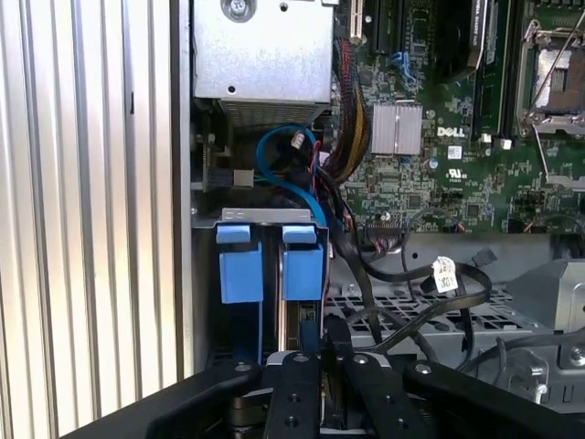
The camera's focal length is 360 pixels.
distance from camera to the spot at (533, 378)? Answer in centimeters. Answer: Looks like 21.0 centimeters.
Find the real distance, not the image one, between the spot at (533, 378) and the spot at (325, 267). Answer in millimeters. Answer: Close to 142 millimeters.
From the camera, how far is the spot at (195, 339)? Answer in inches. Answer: Maybe 7.0 inches.
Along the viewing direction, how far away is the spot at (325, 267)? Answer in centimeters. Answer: Roughly 19.3 centimeters.
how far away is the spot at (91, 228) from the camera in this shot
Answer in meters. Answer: I'd estimate 0.326 meters.
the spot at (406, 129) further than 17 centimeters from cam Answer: yes
